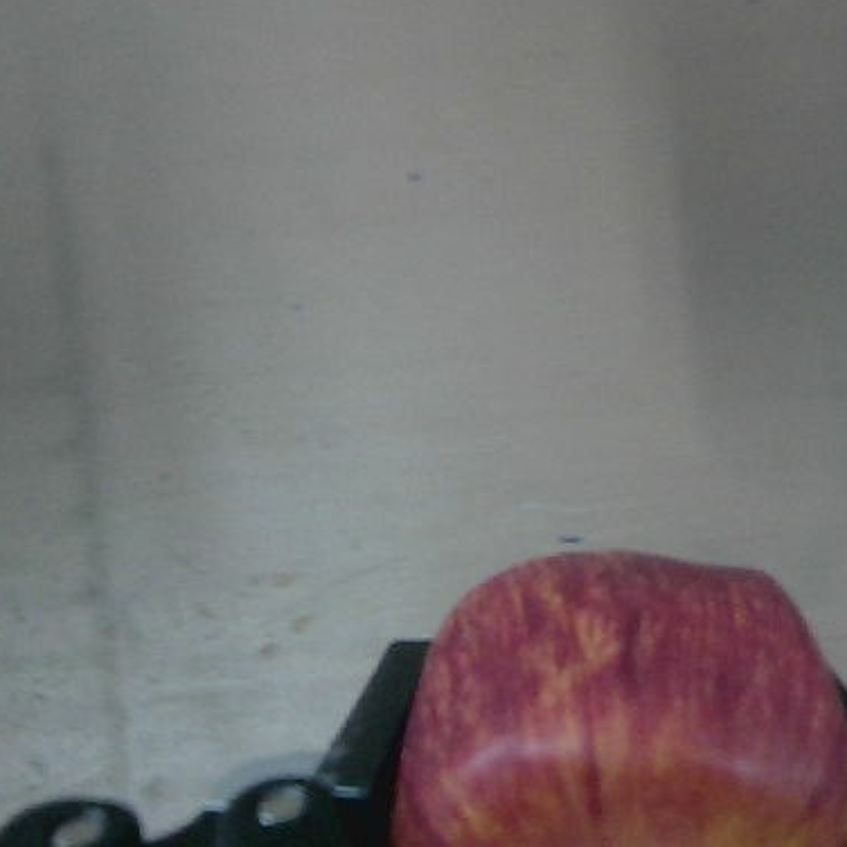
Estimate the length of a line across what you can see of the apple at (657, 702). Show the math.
True size ≈ 5.2 cm
Endpoints: (413, 702), (839, 702)
Size in the image = 839 − 413 = 426 px
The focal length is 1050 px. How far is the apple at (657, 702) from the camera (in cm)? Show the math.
Depth = focal length × true size / size in the image = 1050 × 5.2 / 426 = 12.8 cm
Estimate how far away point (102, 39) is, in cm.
28.1
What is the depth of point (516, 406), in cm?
29.6
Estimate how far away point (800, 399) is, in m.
0.298
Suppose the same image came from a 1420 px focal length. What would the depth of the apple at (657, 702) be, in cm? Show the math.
Depth = focal length × true size / size in the image = 1420 × 5.2 / 426 = 17.3 cm
